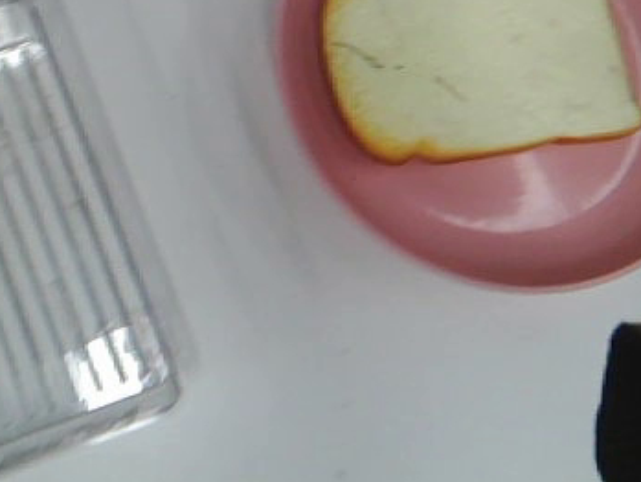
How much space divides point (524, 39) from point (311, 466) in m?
0.215

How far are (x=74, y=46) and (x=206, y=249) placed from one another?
115 millimetres

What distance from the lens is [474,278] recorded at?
1.328ft

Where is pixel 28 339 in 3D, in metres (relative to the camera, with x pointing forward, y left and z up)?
(0.408, 0.133, -0.045)

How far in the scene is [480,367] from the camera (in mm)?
431

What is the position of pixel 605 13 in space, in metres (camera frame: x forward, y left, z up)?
(0.420, -0.129, 0.103)

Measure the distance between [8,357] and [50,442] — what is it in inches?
1.66

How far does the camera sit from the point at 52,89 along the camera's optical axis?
0.413 m

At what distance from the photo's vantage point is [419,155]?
0.408 metres

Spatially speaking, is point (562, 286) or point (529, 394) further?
point (529, 394)

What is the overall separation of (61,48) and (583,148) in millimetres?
249

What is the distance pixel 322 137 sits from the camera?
411 millimetres

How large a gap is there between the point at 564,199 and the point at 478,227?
0.043 m

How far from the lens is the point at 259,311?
1.381 feet

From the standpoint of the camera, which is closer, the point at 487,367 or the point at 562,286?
the point at 562,286

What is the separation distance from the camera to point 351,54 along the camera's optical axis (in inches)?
15.98

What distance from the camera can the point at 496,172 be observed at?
0.430 meters

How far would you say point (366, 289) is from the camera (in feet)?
1.401

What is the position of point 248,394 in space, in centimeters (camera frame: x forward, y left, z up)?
(41.9, 3.3, -6.9)

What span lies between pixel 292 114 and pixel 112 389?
14.8 centimetres
